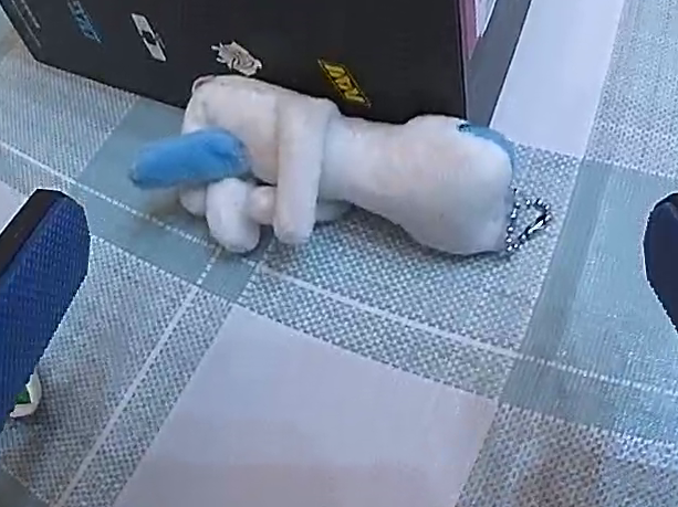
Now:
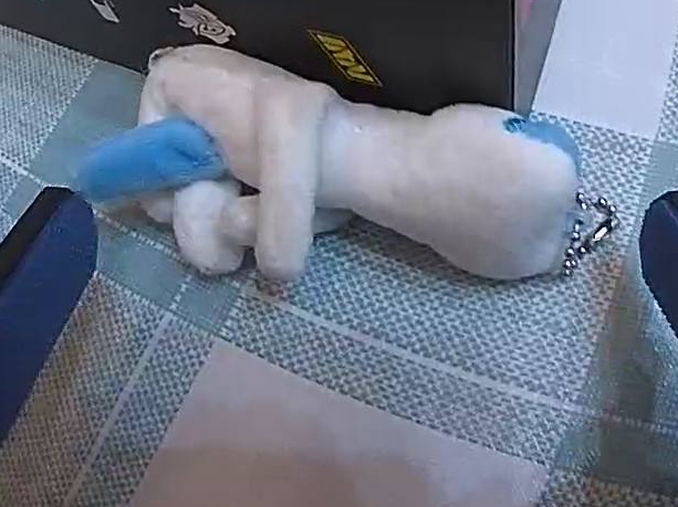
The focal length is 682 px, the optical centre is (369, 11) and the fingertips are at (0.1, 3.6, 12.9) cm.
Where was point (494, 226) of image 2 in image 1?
[451, 209]
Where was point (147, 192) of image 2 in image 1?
[188, 186]
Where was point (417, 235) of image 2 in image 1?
[394, 218]
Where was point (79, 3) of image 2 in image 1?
[133, 44]
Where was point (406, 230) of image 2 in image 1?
[386, 213]
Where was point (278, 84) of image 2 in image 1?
[294, 101]
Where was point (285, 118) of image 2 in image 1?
[300, 124]
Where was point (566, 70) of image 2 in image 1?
[516, 107]
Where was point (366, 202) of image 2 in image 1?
[357, 191]
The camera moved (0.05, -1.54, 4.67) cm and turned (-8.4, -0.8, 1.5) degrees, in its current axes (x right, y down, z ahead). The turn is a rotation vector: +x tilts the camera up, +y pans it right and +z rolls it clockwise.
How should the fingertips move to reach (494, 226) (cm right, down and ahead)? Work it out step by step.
Same point in image 1: (451, 209)
Lens distortion: small
Without the rotation = (451, 209) rotated by (8.4, 0.8, -1.5) degrees = (462, 102)
Parallax in y = 102 - 226 = -124 px
Pixels from centre = 102 - 11 = 91 px
Depth = (focal length * move down - pixels from centre * move ahead) / parallax = (682 * (-1.54) - 91 * 4.67) / (-124) = (-1050.28 - 424.97) / (-124) = -1475.25 / (-124) = 11.9 cm
Right of the camera ≈ 2.3 cm
Down from the camera ≈ 3.9 cm
From the fingertips = (right, down, depth) - fingertips = (2.3, 3.9, 11.9) - (0.1, 3.6, 12.9) = (2.2, 0.3, -1.0) cm
Between the fingers? maybe
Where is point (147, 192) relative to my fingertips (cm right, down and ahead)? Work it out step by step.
Same point in image 1: (188, 186)
Lens distortion: noticeable, but triangulation still works here
Without the rotation = (188, 186) rotated by (8.4, 0.8, -1.5) degrees = (206, 87)
Parallax in y = 87 - 192 = -105 px
Pixels from centre = 87 - 11 = 76 px
Depth = (focal length * move down - pixels from centre * move ahead) / parallax = (682 * (-1.54) - 76 * 4.67) / (-105) = (-1050.28 - 354.92) / (-105) = -1405.2 / (-105) = 13.4 cm
Right of the camera ≈ -4.6 cm
Down from the camera ≈ 3.8 cm
From the fingertips = (right, down, depth) - fingertips = (-4.6, 3.8, 13.4) - (0.1, 3.6, 12.9) = (-4.7, 0.2, 0.5) cm
Between the fingers? maybe
